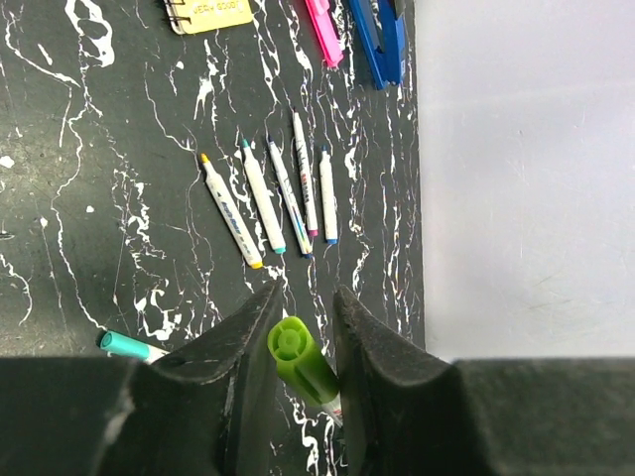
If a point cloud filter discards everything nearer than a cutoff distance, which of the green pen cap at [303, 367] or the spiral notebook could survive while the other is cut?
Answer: the spiral notebook
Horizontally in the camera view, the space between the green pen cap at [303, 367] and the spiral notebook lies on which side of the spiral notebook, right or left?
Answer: right
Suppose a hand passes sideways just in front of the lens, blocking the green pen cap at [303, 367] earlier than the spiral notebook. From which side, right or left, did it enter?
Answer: right
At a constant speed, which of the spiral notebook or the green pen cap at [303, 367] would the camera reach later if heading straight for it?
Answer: the spiral notebook
